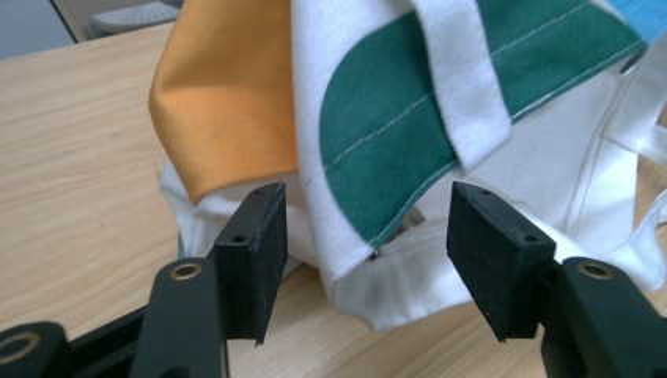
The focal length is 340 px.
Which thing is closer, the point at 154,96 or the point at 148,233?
the point at 154,96

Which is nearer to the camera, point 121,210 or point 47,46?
point 121,210

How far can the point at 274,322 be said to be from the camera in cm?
18.8

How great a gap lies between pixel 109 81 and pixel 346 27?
352 millimetres

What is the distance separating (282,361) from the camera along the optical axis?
0.175 metres

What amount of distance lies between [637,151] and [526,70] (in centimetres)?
21.3

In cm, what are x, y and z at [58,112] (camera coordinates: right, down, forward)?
(-25.2, -7.0, 31.0)

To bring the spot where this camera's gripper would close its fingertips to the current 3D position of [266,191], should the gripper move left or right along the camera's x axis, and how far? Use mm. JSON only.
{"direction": "left", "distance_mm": 29}

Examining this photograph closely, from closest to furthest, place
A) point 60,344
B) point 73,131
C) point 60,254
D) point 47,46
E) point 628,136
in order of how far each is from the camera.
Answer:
1. point 60,344
2. point 60,254
3. point 628,136
4. point 73,131
5. point 47,46

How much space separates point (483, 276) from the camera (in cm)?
8.5

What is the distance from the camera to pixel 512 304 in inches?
2.92

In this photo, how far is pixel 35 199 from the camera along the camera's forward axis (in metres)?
0.243

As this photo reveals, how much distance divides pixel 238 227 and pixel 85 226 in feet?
0.691

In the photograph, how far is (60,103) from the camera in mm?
320

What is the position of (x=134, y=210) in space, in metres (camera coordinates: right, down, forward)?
(-0.139, 0.015, 0.236)

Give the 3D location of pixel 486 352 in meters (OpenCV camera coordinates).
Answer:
(0.079, 0.084, 0.176)

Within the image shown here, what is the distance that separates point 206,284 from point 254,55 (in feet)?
0.325

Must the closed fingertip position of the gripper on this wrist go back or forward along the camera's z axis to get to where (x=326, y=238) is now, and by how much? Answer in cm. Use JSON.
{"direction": "back", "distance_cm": 1.8}

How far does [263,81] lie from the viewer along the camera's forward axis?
0.448ft

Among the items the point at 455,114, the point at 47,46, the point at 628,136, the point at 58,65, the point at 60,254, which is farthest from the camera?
the point at 47,46

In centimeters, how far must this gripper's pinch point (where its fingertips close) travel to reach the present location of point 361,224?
1.8

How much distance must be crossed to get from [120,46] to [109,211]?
0.263 meters

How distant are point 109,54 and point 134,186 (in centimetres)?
22.9

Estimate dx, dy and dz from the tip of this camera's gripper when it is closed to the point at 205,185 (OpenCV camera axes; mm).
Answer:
(-56, -9, 8)

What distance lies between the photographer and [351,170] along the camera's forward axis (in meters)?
0.095

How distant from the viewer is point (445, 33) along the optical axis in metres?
0.095

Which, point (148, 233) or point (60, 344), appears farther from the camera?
point (148, 233)
